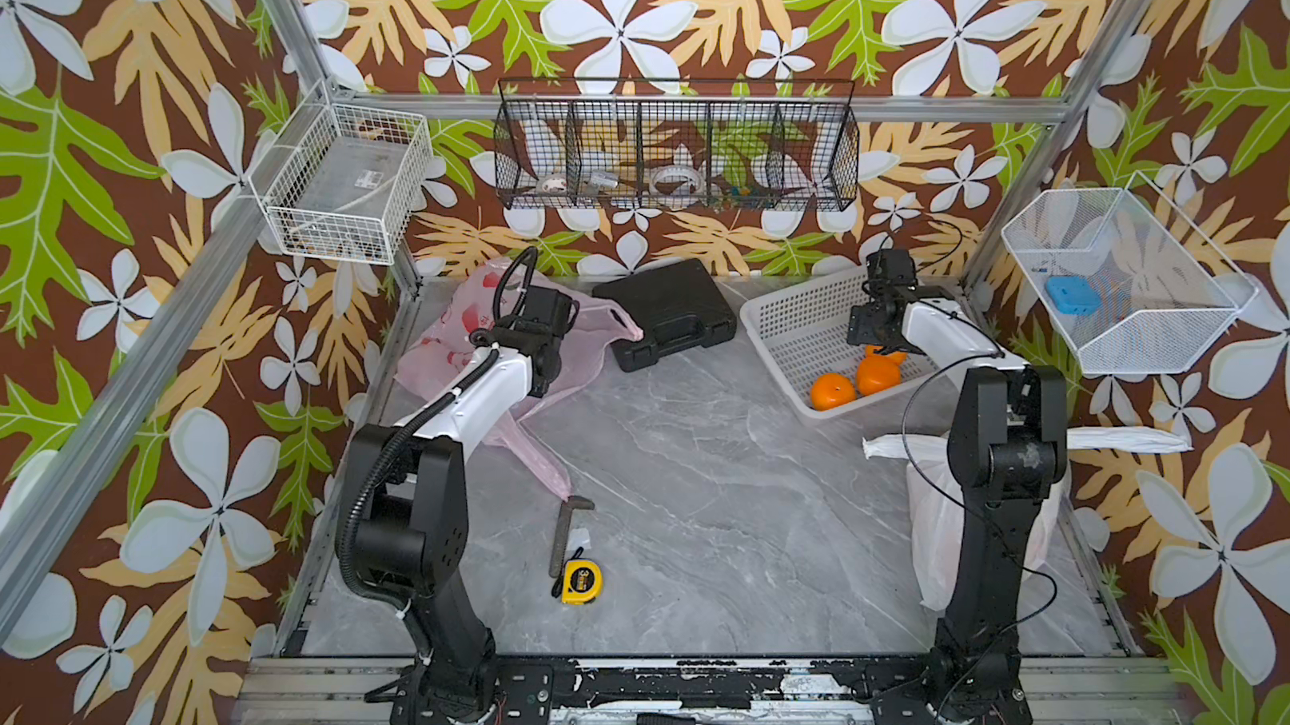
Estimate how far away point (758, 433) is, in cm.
100.8
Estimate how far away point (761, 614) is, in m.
0.824
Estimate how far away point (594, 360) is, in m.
1.037
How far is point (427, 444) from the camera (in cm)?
50.2
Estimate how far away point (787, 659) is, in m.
0.785
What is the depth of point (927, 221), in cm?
115.2
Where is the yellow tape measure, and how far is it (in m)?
(583, 583), 0.823 m
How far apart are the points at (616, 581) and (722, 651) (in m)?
0.174
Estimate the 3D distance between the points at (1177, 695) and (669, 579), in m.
0.686
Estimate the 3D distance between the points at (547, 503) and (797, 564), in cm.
39.2
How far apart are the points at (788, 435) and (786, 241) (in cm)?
41.4
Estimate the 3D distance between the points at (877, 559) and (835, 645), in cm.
14.4
